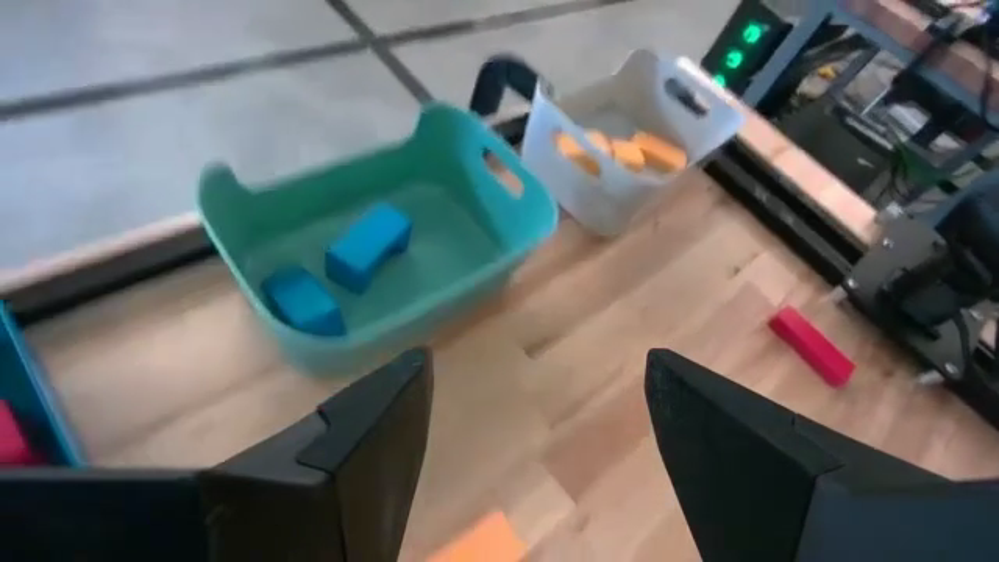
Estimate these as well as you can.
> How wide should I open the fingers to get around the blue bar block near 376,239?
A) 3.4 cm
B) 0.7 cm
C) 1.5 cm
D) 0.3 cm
A)
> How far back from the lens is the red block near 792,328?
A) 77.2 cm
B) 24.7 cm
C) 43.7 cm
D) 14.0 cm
C)
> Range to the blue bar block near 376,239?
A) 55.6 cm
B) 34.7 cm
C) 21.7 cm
B)
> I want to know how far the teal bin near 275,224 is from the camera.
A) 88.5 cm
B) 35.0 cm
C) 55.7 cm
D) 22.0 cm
B)
